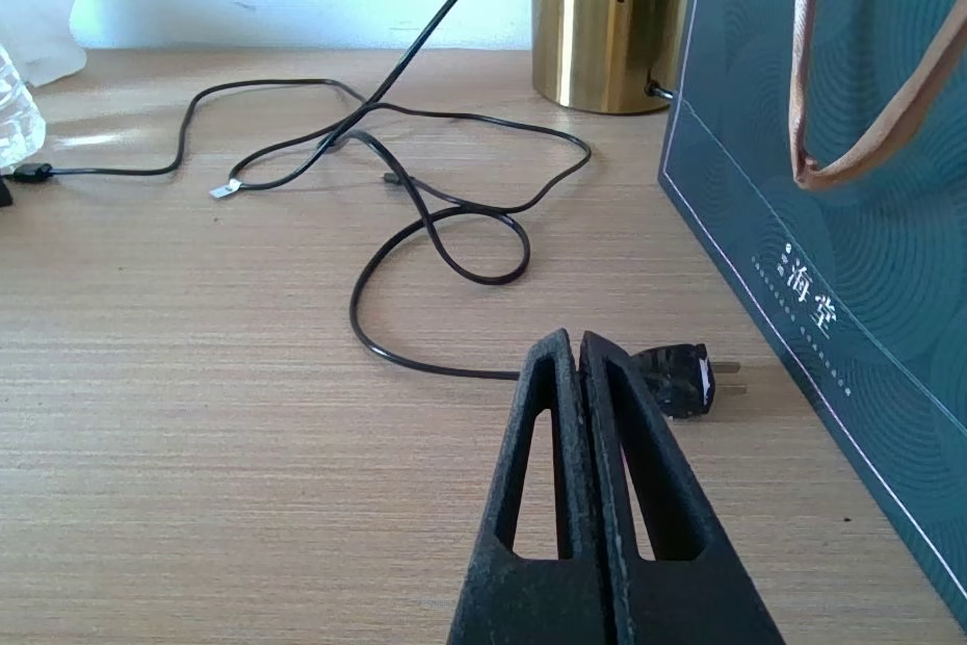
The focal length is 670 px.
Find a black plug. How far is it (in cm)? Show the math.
Pixel: (678, 379)
Edge pixels: (670, 345), (684, 419)
Size in the image = √((684 − 670)² + (419 − 345)²) = 75 px
Actual size ≈ 3.2 cm
Distance = focal length × actual size ÷ size in the image = 670 × 3.2 ÷ 75 = 28.6 cm
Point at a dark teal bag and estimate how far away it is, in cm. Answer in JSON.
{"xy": [954, 313], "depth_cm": 20.9}
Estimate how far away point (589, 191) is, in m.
0.41
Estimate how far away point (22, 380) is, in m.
0.31
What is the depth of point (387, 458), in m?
0.28
